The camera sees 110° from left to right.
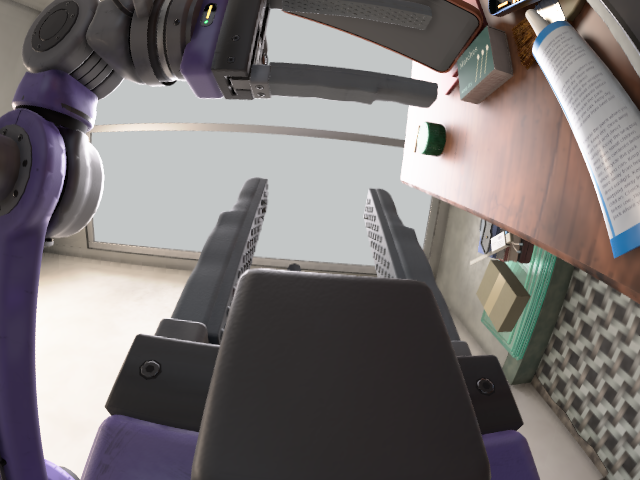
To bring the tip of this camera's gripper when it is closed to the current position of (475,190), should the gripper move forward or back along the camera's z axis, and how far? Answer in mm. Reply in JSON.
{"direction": "forward", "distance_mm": 54}

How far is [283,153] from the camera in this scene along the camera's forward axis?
62.91 inches

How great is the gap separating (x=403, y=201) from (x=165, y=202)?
126.1 centimetres

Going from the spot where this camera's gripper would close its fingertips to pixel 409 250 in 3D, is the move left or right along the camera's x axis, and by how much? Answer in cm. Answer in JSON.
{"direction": "right", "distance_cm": 3.4}

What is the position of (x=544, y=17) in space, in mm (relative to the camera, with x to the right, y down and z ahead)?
(120, -118, 120)

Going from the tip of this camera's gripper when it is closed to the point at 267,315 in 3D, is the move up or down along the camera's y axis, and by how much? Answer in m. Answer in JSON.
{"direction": "down", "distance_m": 0.031}

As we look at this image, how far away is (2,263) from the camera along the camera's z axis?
13.5 centimetres

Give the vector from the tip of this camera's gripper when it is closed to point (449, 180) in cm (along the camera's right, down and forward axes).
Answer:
(11.2, -3.0, 10.0)

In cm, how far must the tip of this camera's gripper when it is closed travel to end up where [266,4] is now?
14.5

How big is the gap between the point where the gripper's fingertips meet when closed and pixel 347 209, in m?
1.534

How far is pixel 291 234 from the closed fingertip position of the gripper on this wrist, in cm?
155.5

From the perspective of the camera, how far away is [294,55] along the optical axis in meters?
1.460

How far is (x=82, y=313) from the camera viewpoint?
1.123m

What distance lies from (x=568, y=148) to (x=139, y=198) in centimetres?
187.3

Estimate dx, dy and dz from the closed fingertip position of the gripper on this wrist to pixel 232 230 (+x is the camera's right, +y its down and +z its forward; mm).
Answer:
(-30, 18, -51)

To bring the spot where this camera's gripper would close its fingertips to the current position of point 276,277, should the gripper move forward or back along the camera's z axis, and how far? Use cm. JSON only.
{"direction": "back", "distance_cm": 11.8}

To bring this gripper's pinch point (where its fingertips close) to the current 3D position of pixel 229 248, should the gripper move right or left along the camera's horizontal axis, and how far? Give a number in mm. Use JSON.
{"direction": "left", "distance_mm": 28}

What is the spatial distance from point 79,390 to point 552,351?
59.64 inches

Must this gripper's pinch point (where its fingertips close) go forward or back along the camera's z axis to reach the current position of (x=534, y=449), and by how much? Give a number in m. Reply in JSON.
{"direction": "forward", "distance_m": 0.506}

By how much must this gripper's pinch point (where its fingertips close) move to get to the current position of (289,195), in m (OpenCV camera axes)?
(-0.152, -0.202, 1.491)
